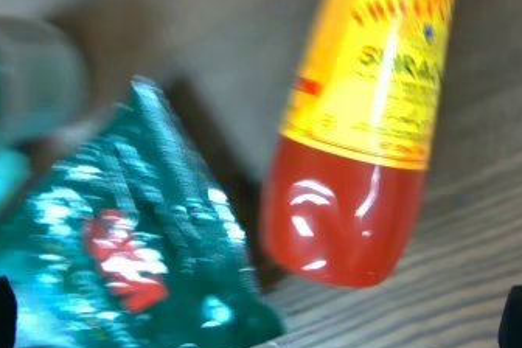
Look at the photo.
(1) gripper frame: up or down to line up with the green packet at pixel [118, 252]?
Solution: down
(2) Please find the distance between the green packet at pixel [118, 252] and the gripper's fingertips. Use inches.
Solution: 8 in
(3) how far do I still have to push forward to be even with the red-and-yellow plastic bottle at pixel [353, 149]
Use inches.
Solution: 4 in
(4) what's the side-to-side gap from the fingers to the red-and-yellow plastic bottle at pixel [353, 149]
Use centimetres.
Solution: 3 cm right
